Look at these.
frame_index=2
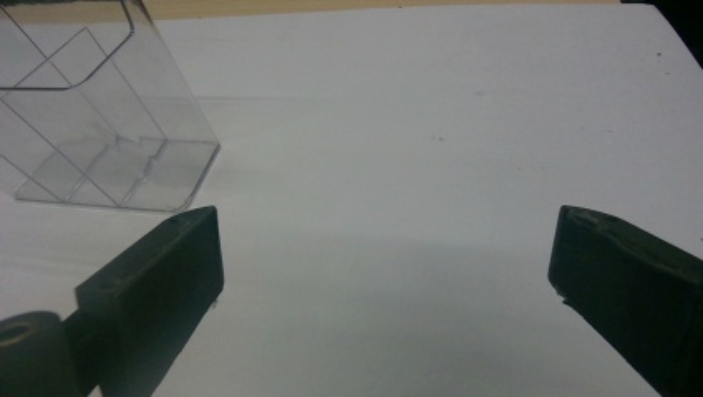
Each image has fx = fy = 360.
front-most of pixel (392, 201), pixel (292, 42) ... Pixel (392, 201).
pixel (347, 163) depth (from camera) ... 22.5 cm.
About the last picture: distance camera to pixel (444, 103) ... 25.2 cm.
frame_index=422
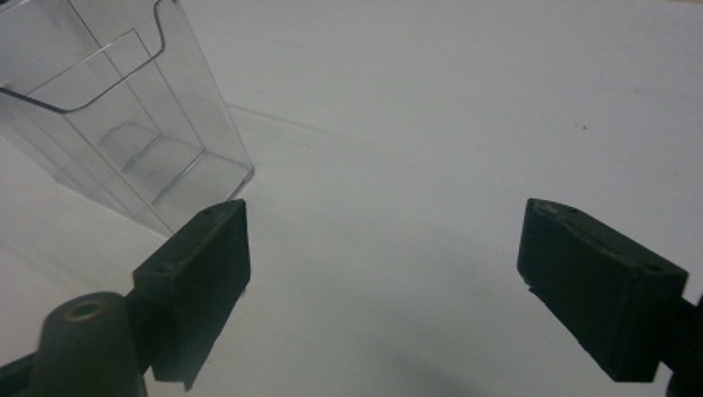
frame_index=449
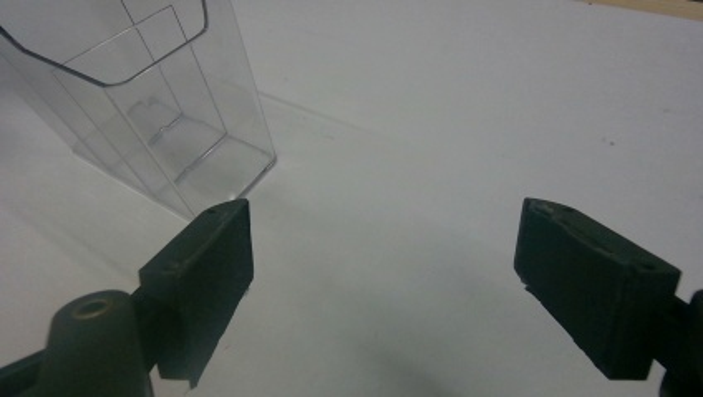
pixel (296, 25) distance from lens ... 32.9 cm.
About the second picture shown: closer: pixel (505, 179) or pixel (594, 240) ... Pixel (594, 240).
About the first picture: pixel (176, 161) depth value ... 23.7 cm.
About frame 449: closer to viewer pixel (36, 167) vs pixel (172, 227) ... Pixel (172, 227).
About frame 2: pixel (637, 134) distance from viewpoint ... 21.2 cm.
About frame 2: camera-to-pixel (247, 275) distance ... 18.3 cm.
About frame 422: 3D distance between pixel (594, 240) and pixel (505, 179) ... 13.0 cm.
